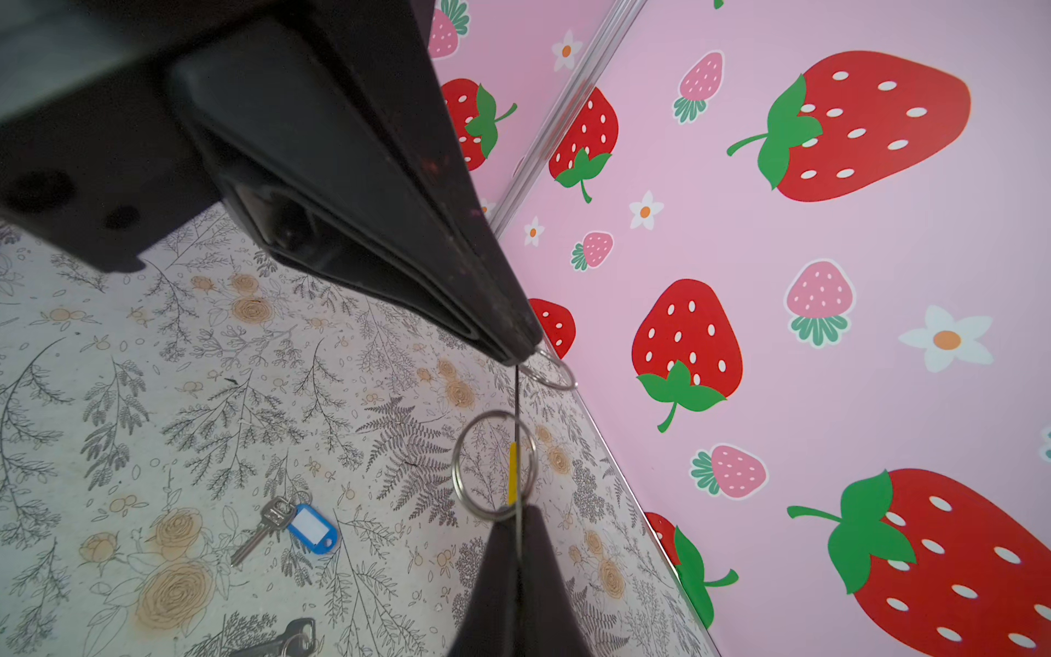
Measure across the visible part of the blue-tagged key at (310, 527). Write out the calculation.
Physical size ≈ 4.2 cm
Opposite edges: (295, 515), (333, 547)
Apparent size = √((333 − 295)² + (547 − 515)²) = 50 px
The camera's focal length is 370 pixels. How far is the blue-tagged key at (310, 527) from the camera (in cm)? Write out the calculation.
Depth = focal length × physical size ÷ apparent size = 370 × 4.2 ÷ 50 = 31.1 cm
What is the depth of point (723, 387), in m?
0.530
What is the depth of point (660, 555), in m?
0.539
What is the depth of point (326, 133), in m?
0.067
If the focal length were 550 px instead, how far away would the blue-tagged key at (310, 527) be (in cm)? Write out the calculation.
Depth = focal length × physical size ÷ apparent size = 550 × 4.2 ÷ 50 = 46.2 cm
